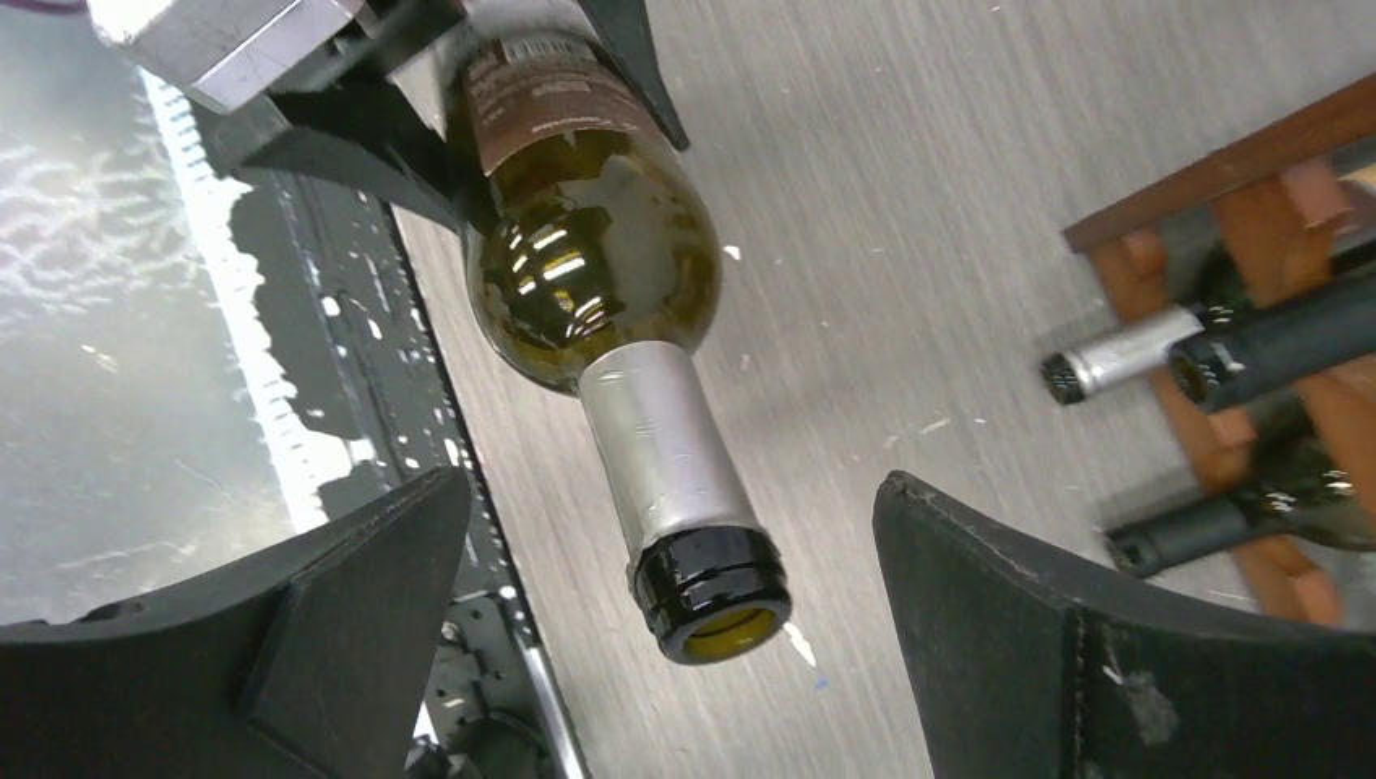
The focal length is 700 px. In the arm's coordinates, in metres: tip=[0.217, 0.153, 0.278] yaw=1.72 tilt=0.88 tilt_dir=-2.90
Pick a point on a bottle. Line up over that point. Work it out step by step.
Bottle: at (594, 268)
Where the gripper would land: (665, 483)
Gap right in the image ≈ -0.020 m
Gap up in the image ≈ 0.050 m
Image right, in the arm's axes = (cos(yaw), sin(yaw)) = (cos(1.72), sin(1.72)) = (-0.149, 0.989)
Image up, in the arm's axes = (-sin(yaw), cos(yaw)) = (-0.989, -0.149)
Move = gap right × image right + gap up × image up = -0.020 × (-0.149, 0.989) + 0.050 × (-0.989, -0.149) = (-0.046, -0.027) m
New position = tip + move = (0.217, 0.153) + (-0.046, -0.027) = (0.171, 0.126) m
Length of the move = √((-0.046)² + (-0.027)²) = 0.053 m
Lined up already (within 0.02 m)? 0.053 ≥ 0.02, so no
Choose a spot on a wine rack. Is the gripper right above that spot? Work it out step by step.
Wine rack: at (1268, 190)
Where the gripper would land: (665, 483)
Gap right in the image ≈ 0.198 m
Gap up in the image ≈ 0.091 m
Image right, in the arm's axes = (cos(yaw), sin(yaw)) = (cos(1.72), sin(1.72)) = (-0.149, 0.989)
Image up, in the arm's axes = (-sin(yaw), cos(yaw)) = (-0.989, -0.149)
Move = gap right × image right + gap up × image up = 0.198 × (-0.149, 0.989) + 0.091 × (-0.989, -0.149) = (-0.120, 0.182) m
New position = tip + move = (0.217, 0.153) + (-0.120, 0.182) = (0.097, 0.335) m
Length of the move = √((-0.120)² + 0.182²) = 0.218 m
Lined up (within 0.02 m)? 0.218 ≥ 0.02, so no
